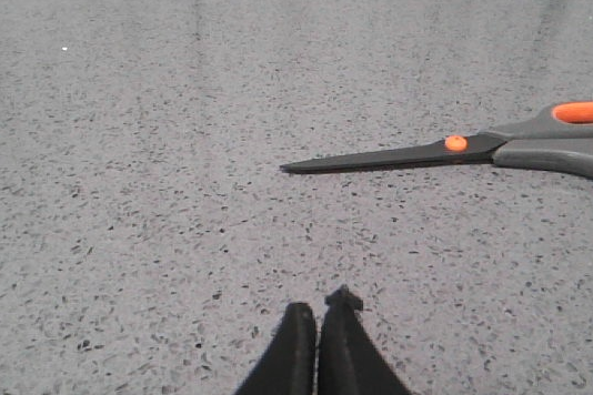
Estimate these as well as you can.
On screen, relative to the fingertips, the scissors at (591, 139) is higher.
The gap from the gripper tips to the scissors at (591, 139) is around 19.6 centimeters.
